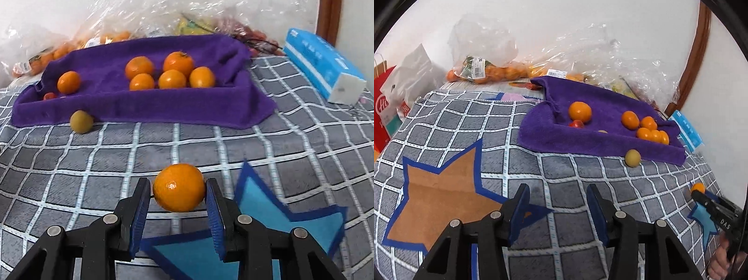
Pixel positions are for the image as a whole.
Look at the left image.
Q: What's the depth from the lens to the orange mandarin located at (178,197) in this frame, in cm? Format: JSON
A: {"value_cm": 10.5}
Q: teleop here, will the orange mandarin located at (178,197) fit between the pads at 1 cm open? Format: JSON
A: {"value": false}
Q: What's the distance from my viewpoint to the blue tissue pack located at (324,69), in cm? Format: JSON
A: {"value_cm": 20.3}
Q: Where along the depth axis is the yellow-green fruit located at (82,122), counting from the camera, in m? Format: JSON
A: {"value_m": 0.196}
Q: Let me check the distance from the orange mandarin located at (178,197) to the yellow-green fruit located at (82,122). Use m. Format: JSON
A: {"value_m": 0.150}
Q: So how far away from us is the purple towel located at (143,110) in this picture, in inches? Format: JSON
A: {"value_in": 8.0}
